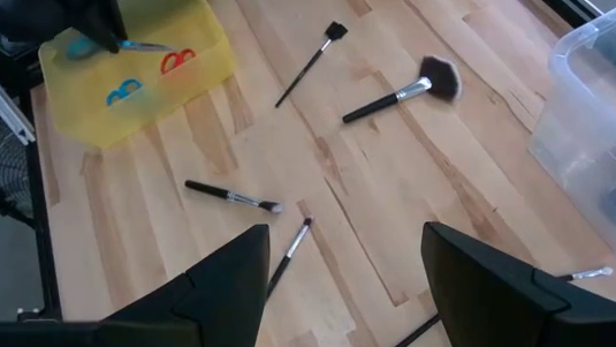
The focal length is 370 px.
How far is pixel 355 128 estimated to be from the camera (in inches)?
18.47

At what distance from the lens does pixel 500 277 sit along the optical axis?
0.073 m

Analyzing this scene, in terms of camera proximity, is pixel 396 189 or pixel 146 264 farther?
pixel 146 264

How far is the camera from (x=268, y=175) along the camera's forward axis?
0.470 meters

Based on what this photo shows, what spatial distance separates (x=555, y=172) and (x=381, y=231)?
7.47 inches

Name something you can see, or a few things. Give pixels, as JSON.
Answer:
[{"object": "blue handle", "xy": [123, 92]}]

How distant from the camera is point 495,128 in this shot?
0.428 m

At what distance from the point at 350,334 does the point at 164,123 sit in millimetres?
378

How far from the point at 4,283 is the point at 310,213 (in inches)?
63.87

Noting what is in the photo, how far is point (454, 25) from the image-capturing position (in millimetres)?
495

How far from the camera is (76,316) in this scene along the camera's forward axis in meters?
0.454

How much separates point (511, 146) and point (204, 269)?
1.393ft

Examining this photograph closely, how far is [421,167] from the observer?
1.409ft

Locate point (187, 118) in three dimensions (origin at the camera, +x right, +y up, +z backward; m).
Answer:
(-0.170, 0.078, -0.535)

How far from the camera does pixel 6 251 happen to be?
1.534 metres

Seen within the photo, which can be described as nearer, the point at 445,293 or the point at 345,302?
the point at 445,293

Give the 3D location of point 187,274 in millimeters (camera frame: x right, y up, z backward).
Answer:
(-24, -20, -74)

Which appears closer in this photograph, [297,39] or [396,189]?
[396,189]
